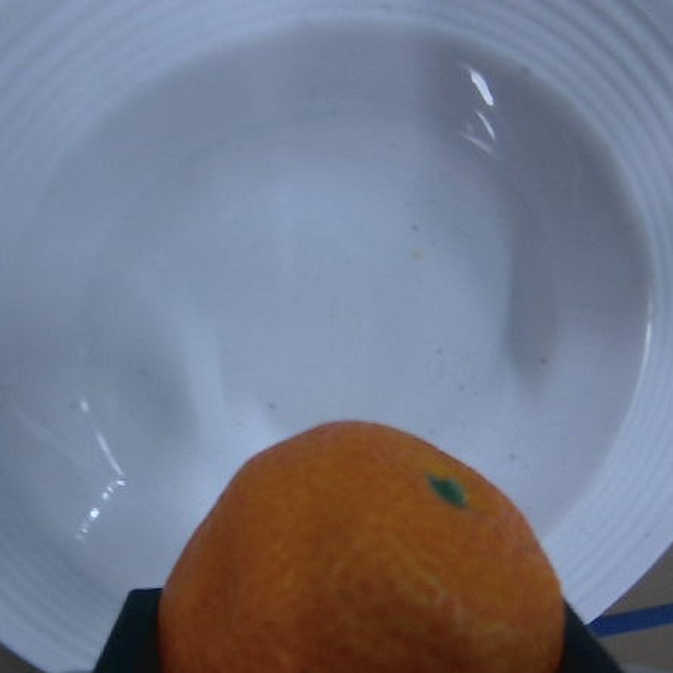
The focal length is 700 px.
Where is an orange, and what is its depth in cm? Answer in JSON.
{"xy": [360, 583], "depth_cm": 12.1}
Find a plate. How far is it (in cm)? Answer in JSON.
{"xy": [168, 235], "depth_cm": 18.3}
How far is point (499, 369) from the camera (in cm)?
20.5
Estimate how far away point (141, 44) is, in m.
0.141
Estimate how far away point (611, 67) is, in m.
0.153
